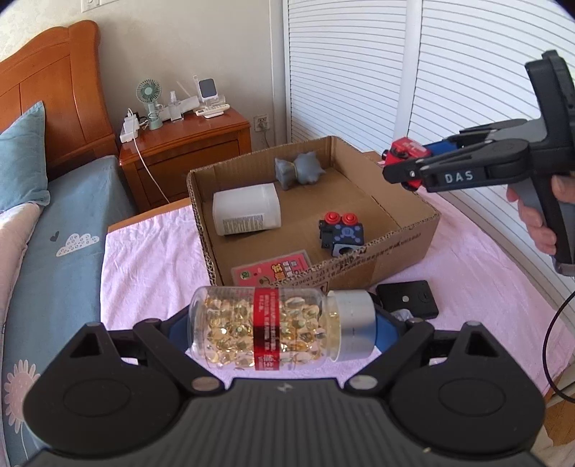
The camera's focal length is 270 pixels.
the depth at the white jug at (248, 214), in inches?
12.7 inches
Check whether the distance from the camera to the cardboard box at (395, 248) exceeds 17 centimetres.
Yes
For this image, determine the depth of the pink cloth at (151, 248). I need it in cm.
35.5 centimetres
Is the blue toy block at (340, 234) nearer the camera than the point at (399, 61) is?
Yes
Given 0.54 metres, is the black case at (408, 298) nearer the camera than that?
Yes
